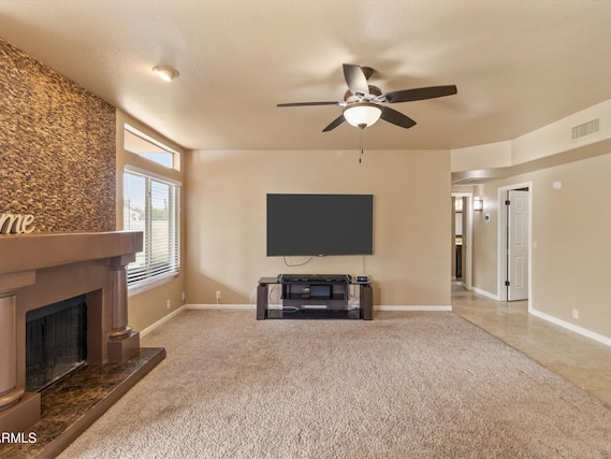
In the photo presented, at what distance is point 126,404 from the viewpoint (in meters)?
2.30

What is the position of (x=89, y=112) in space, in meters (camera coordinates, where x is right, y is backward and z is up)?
(-2.00, -2.84, 1.08)

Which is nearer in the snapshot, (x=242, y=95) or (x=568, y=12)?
(x=568, y=12)

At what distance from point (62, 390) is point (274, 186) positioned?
11.6ft

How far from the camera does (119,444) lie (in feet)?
6.20

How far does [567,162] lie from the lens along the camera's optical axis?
406cm

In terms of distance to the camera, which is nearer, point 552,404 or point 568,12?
point 568,12

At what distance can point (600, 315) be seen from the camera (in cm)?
364

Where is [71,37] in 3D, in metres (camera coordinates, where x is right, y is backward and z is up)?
(-1.52, -1.99, 1.25)

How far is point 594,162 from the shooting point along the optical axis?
373 centimetres

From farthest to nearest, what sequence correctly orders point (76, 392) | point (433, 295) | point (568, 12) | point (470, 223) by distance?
1. point (470, 223)
2. point (433, 295)
3. point (76, 392)
4. point (568, 12)

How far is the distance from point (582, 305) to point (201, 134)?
5.35m

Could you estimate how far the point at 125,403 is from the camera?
231 centimetres

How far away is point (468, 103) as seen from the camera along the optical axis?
10.1ft

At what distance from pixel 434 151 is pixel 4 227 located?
16.7 feet

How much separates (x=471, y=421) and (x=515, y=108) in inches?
117

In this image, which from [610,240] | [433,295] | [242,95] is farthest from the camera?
[433,295]

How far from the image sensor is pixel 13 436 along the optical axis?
5.77 ft

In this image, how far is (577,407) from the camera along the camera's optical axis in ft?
7.48

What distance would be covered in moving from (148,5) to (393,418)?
118 inches

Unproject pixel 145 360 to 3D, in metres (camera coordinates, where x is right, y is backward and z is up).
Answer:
(-1.47, -2.82, -1.20)

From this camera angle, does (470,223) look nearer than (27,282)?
No

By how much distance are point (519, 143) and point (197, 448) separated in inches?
199
